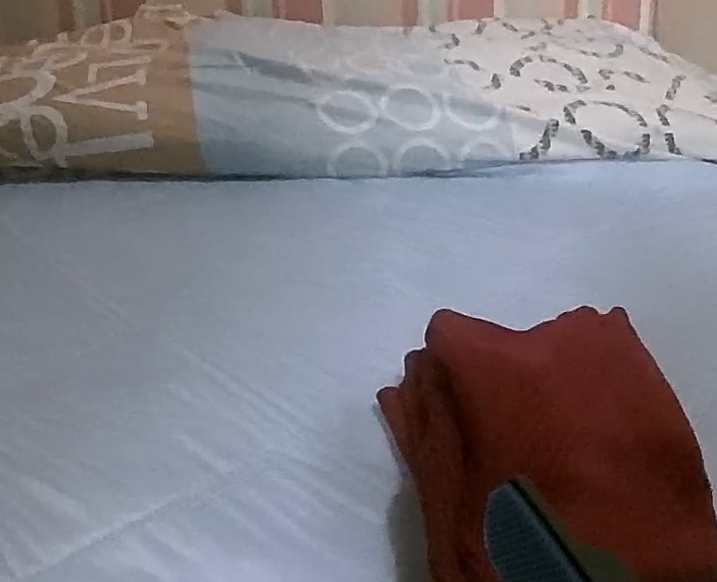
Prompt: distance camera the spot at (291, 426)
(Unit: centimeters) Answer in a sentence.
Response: The spot at (291, 426) sits 50.0cm from the camera.

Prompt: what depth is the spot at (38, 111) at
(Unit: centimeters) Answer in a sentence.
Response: From the viewpoint of this photo, the spot at (38, 111) is 91.6cm away.

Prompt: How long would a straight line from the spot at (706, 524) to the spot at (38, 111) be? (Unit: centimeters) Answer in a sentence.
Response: In the real scene, the spot at (706, 524) and the spot at (38, 111) are separated by 105.1cm, point to point.

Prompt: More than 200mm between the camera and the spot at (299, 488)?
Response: Yes.

